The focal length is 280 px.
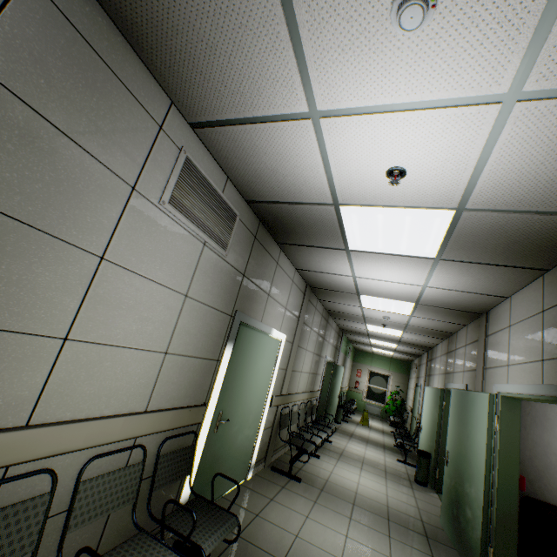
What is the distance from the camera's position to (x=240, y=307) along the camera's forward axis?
10.7 feet

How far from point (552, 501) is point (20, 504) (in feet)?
18.0

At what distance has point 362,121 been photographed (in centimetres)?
170

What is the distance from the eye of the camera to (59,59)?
133cm

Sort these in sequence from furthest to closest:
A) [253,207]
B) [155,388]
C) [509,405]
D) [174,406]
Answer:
1. [509,405]
2. [253,207]
3. [174,406]
4. [155,388]

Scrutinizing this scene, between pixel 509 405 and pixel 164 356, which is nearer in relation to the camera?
pixel 164 356

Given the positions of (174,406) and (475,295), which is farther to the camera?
(475,295)

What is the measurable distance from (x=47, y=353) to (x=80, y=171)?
98 centimetres

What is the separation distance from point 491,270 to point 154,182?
344 centimetres

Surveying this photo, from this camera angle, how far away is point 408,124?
5.38 ft

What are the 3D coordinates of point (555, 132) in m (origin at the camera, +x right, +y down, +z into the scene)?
(1.46, -0.77, 1.46)

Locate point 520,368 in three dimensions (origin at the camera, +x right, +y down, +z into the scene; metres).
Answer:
(2.67, 1.00, 3.08)

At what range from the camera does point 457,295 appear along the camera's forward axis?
13.2 feet

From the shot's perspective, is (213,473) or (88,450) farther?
(213,473)

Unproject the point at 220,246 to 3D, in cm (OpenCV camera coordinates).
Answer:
(-56, -31, 269)

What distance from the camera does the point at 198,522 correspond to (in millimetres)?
2158

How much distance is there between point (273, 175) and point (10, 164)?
171 centimetres

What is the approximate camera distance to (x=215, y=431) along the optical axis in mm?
3078

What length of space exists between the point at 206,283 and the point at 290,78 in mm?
1733

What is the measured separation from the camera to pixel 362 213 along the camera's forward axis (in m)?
2.65

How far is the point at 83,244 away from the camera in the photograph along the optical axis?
5.08ft

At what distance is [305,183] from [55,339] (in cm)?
206

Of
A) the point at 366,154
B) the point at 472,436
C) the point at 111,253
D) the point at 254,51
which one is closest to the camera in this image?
the point at 254,51
